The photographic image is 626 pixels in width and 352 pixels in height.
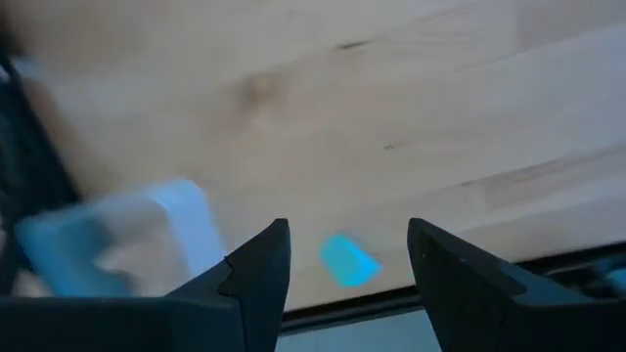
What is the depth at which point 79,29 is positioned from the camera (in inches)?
9.89

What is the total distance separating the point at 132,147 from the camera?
282 millimetres

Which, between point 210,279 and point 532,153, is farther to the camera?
point 532,153

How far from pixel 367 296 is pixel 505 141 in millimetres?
197

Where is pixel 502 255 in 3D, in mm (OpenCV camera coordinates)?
(181, 74, 306)

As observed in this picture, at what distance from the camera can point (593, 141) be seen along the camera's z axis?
266 millimetres

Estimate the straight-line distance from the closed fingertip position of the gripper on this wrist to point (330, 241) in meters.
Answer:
0.20

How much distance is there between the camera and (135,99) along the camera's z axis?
0.27 meters

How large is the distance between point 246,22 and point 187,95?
0.254 ft

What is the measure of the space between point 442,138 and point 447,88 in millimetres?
41

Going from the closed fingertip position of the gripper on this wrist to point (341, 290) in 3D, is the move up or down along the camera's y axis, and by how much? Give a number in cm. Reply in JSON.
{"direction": "down", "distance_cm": 9.6}

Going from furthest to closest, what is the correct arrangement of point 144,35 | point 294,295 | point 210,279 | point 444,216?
point 294,295, point 444,216, point 144,35, point 210,279

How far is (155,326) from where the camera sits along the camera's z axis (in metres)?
0.04

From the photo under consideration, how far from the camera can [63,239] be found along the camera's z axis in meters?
0.26

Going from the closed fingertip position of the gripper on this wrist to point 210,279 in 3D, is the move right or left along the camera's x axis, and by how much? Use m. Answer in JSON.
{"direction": "left", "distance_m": 0.032}

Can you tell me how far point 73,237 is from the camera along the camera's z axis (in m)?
0.27

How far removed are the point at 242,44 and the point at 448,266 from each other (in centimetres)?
23.6

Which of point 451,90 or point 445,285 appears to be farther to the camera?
point 451,90

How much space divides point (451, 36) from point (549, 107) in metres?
0.10

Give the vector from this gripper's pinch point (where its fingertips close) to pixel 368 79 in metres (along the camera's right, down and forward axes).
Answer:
(0.032, -0.100, 0.147)

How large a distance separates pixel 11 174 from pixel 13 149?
0.02 meters

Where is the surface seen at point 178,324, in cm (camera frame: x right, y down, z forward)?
(-1.6, 1.6, 3.6)

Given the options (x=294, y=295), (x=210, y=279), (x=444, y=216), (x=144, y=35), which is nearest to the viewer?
(x=210, y=279)

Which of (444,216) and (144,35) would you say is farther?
(444,216)

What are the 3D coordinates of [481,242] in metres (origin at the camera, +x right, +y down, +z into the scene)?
(0.159, 0.060, 0.301)

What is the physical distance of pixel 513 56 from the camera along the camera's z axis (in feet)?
0.81

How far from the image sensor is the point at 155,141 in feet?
0.92
